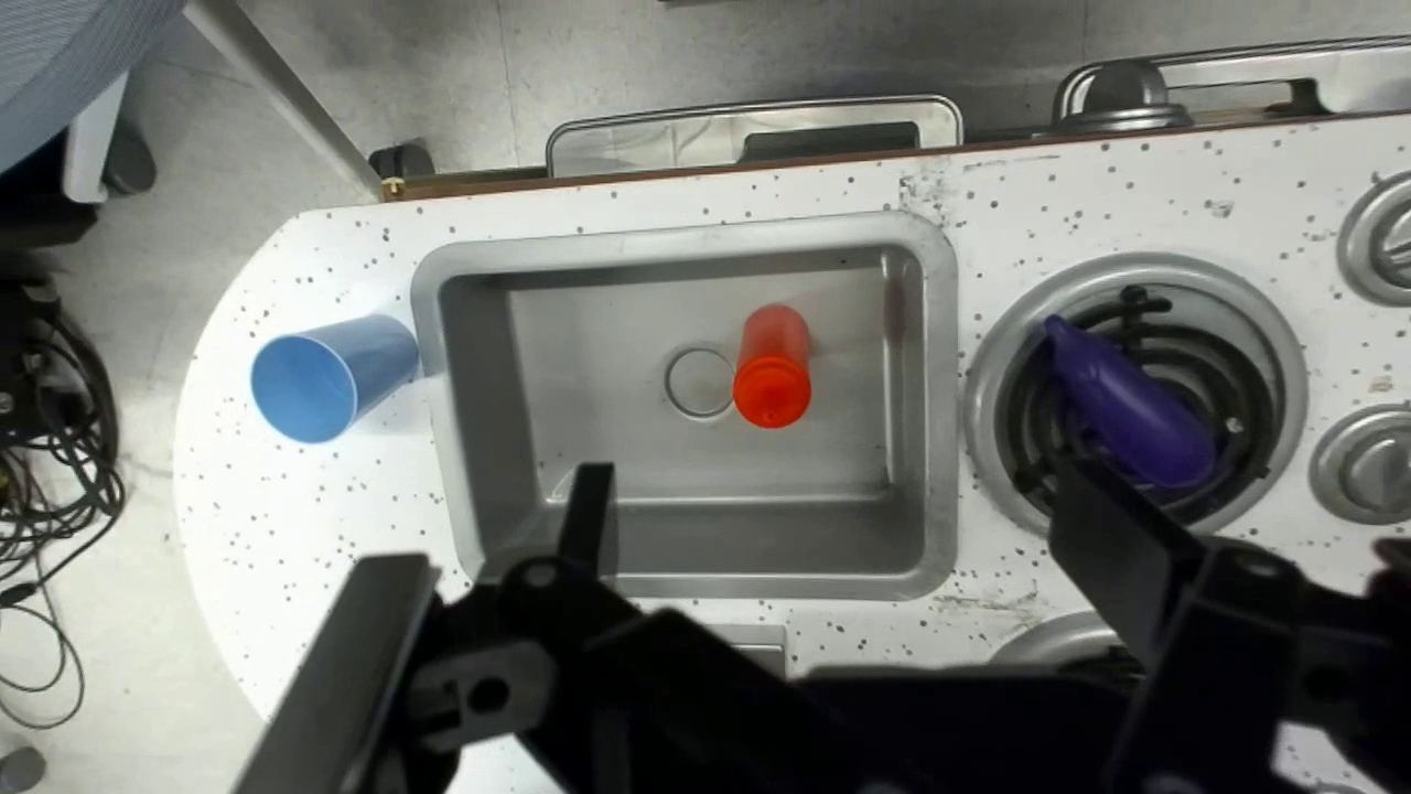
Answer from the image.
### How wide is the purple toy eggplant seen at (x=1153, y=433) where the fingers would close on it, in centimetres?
The purple toy eggplant seen at (x=1153, y=433): about 2.7 cm.

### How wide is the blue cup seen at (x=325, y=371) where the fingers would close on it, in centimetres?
The blue cup seen at (x=325, y=371): about 4.2 cm.

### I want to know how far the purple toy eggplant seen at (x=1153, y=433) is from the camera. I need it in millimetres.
293 mm from the camera.

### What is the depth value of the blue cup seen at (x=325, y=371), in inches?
Around 13.3 in.

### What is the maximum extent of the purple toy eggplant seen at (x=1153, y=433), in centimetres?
Looks like 7.5 cm.

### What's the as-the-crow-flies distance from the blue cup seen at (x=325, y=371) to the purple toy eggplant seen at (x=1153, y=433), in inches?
Just about 12.8 in.

